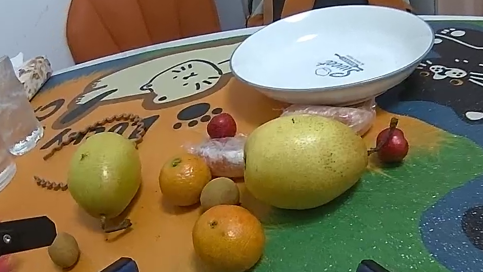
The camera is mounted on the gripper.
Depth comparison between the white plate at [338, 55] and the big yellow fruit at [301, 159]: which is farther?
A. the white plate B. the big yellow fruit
A
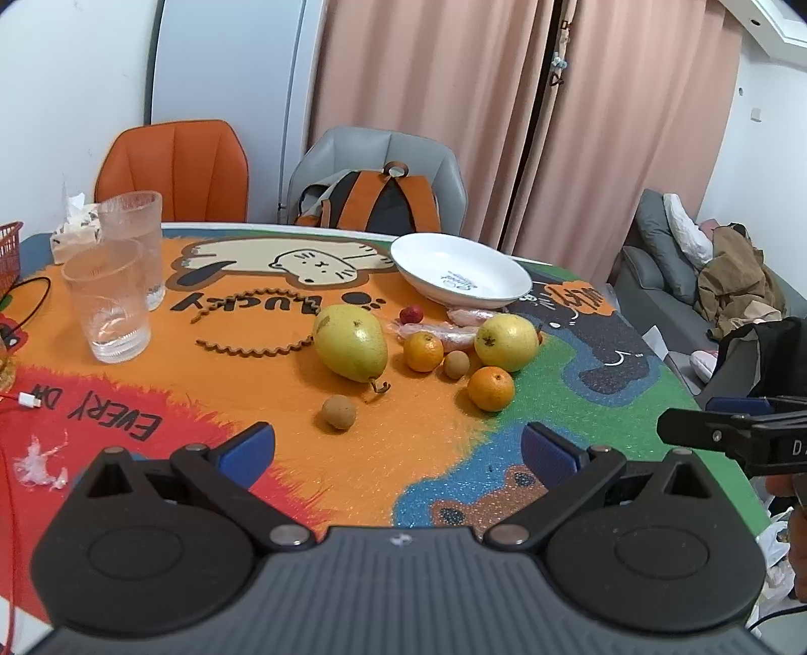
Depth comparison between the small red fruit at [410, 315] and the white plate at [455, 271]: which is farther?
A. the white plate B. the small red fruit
A
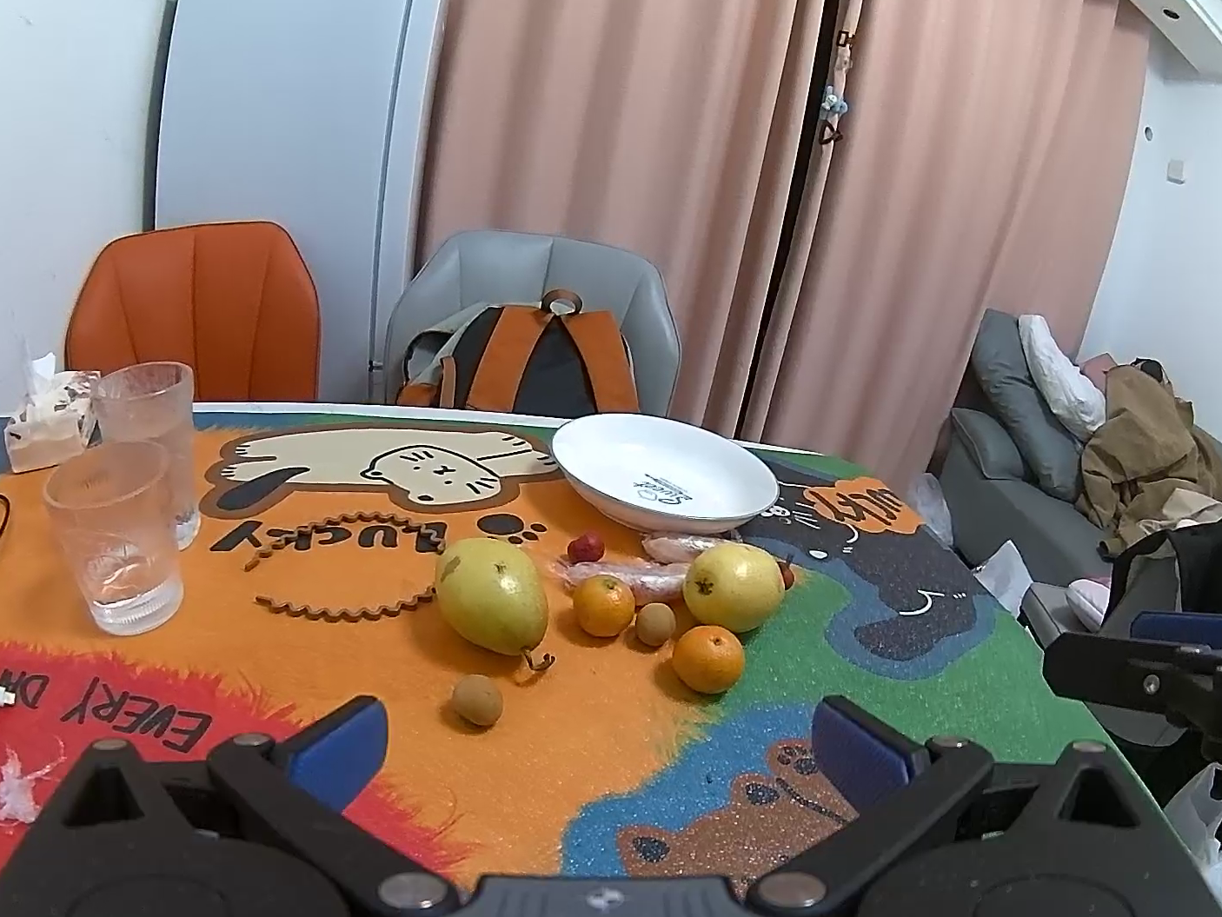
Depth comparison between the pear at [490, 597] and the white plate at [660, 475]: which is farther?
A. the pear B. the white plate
B
